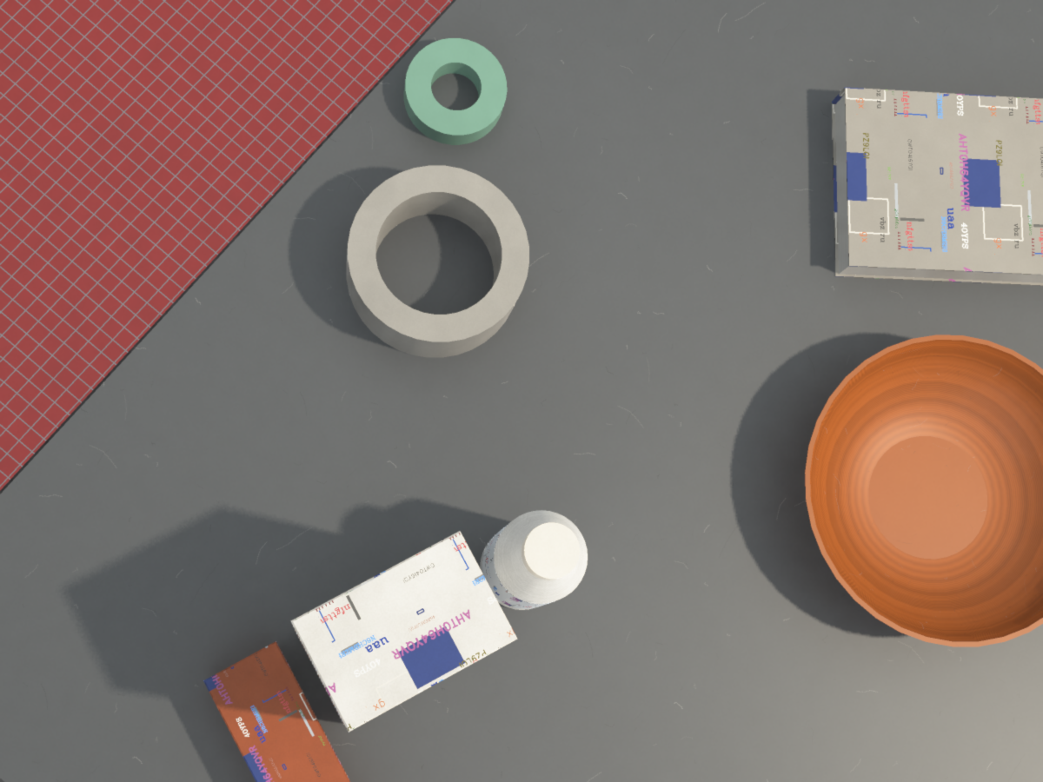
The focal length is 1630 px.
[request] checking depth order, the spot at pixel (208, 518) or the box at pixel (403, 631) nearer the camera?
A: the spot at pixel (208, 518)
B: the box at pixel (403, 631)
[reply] B: the box at pixel (403, 631)
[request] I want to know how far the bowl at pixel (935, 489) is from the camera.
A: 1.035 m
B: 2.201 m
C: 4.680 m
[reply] A: 1.035 m
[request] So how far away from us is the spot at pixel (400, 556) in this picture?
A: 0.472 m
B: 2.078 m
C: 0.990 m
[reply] C: 0.990 m
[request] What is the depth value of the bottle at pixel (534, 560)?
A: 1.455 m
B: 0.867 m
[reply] B: 0.867 m
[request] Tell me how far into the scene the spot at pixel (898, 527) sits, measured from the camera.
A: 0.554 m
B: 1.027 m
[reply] B: 1.027 m
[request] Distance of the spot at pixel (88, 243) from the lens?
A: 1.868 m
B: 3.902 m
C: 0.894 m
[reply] A: 1.868 m
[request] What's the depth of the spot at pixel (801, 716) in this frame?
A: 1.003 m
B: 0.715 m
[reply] A: 1.003 m
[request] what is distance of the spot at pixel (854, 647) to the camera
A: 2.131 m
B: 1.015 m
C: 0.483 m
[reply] B: 1.015 m
